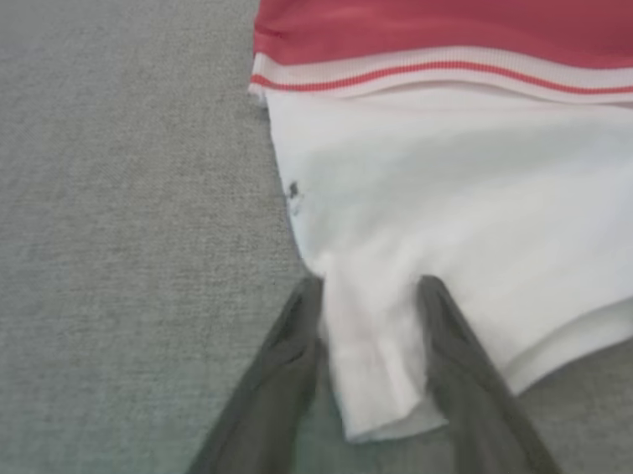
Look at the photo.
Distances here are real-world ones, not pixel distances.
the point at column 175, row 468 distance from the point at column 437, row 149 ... 101 mm
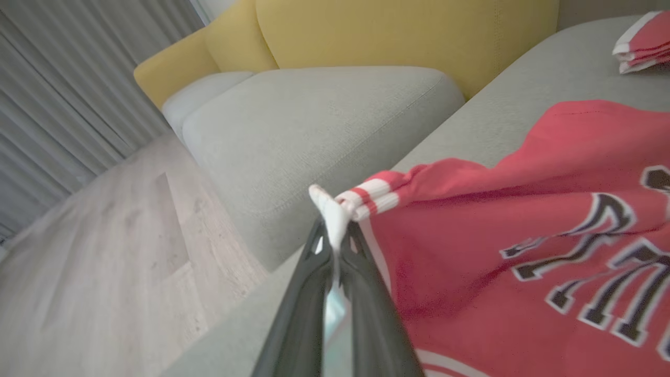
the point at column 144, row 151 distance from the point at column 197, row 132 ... 2220 mm
